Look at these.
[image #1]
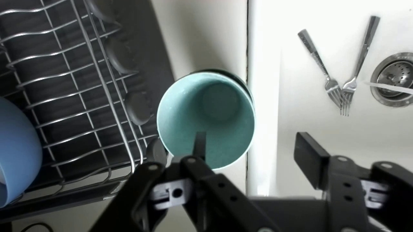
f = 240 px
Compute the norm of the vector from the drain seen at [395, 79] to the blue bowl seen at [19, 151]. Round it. 68 centimeters
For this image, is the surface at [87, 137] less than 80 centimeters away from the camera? Yes
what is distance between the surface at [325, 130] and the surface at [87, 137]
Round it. 48 centimeters
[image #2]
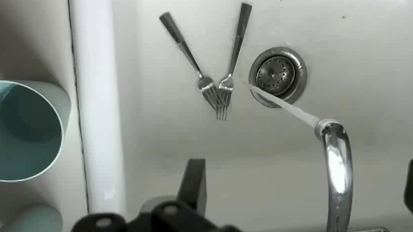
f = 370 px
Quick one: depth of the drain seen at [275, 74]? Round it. 70 centimeters
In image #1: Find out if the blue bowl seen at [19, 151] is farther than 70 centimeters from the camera No
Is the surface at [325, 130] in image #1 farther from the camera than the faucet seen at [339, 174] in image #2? Yes
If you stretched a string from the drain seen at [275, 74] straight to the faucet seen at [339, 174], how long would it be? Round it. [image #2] 37 centimeters
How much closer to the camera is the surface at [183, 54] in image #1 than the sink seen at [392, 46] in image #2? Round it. 34 centimeters
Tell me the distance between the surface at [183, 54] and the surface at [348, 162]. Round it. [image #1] 29 centimeters
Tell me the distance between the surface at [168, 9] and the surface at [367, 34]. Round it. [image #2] 37 centimeters
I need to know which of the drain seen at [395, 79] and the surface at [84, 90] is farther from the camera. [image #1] The drain seen at [395, 79]
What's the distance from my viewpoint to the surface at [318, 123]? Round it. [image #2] 37 centimeters
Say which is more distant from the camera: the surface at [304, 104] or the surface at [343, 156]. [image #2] The surface at [304, 104]
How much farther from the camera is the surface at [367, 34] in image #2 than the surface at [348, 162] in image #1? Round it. 58 centimeters
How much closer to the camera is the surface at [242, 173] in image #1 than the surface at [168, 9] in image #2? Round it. 23 centimeters
